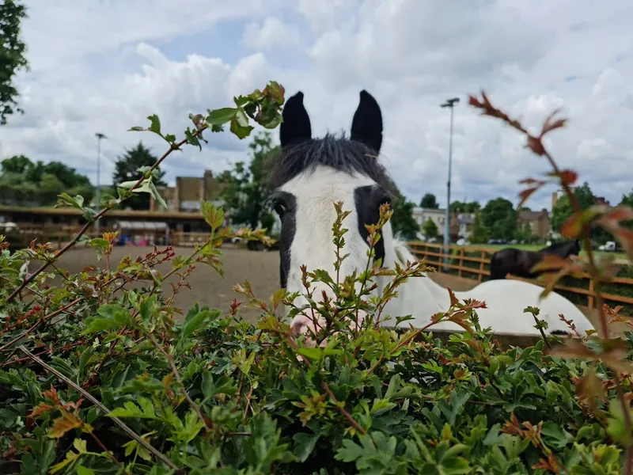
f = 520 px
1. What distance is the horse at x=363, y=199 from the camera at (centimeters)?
135.7 centimeters
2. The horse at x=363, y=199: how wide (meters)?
0.498 meters
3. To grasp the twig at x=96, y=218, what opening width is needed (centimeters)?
0.6 centimeters
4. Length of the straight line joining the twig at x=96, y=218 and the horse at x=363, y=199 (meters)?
0.798 meters
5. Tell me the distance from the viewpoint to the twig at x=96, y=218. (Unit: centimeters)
67.8 centimeters
